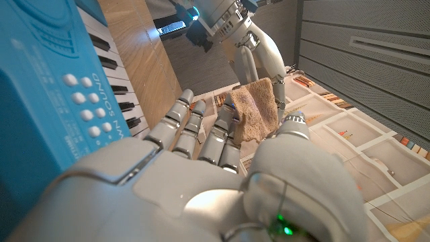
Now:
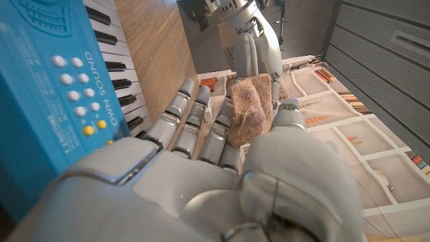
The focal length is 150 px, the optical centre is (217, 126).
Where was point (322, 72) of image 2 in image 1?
[300, 79]
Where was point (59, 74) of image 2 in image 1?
[71, 94]
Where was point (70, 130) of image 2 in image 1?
[87, 152]
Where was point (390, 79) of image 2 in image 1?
[358, 77]
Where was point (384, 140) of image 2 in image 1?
[371, 129]
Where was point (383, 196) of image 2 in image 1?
[387, 182]
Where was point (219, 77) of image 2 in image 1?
[206, 98]
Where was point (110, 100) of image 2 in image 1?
[119, 121]
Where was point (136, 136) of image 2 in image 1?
hidden
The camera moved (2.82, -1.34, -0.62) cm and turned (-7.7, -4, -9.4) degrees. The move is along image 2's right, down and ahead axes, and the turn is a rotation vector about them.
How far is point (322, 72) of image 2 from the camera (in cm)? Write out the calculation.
Same point in image 1: (300, 79)
Lens distortion: small, but non-square pixels can throw off triangulation
Depth by eye ≈ 98.3 cm
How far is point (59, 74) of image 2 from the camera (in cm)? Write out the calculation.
Same point in image 1: (71, 94)
Lens distortion: small, but non-square pixels can throw off triangulation
Depth by eye ≈ 10.3 cm
